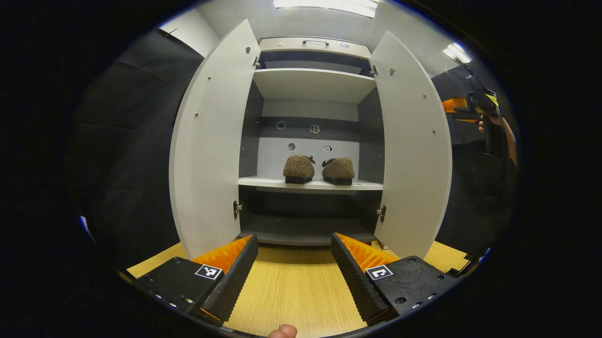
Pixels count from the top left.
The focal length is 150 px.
**Compute the depth of the spot at pixel 382,147 in camera coordinates. (Unit: metres)**
about 0.466 m

**Give the depth of the spot at pixel 224,88 relative to the camera. (Unit: metres)**
about 0.288 m

**Of the spot at pixel 279,264 and the spot at pixel 228,116, which has the smaller depth?**
the spot at pixel 228,116

**How far off is the spot at pixel 224,88 from the spot at pixel 336,126 (metres)?**
about 0.539 m

**So which is further, the spot at pixel 182,228 or the spot at pixel 336,126?**
the spot at pixel 336,126

